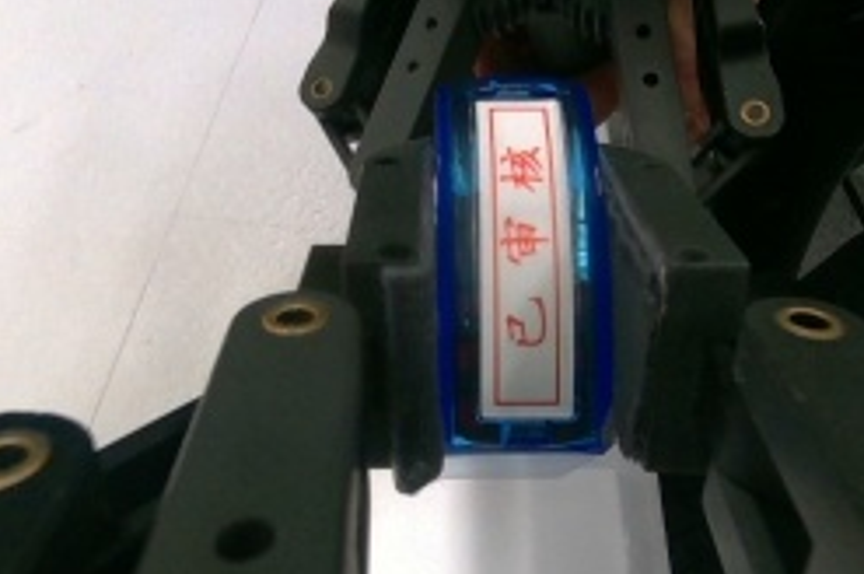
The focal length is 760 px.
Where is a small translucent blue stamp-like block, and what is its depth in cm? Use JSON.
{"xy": [522, 218], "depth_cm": 10.4}
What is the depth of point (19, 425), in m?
0.07
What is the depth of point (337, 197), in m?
0.34
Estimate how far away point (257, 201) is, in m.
0.34
